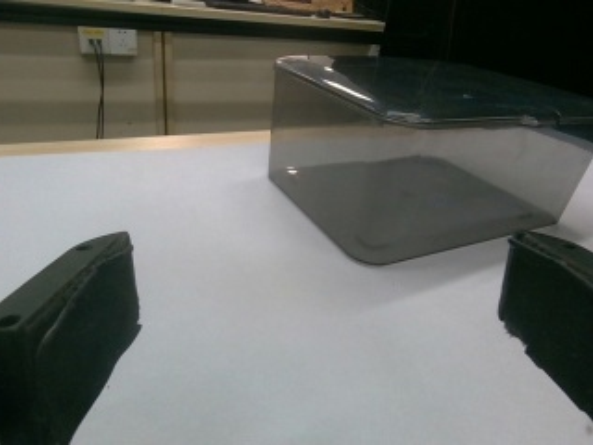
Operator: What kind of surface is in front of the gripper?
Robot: It is a plain, flat white surface like a tabletop.
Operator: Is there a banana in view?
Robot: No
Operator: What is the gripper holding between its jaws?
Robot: Nothing
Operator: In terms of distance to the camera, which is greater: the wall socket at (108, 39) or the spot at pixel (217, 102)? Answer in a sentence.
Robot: The spot at pixel (217, 102) is more distant.
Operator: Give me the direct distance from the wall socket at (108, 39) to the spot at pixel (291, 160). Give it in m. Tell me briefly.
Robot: approx 1.19 m
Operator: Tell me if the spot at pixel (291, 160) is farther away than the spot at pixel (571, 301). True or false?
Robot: True
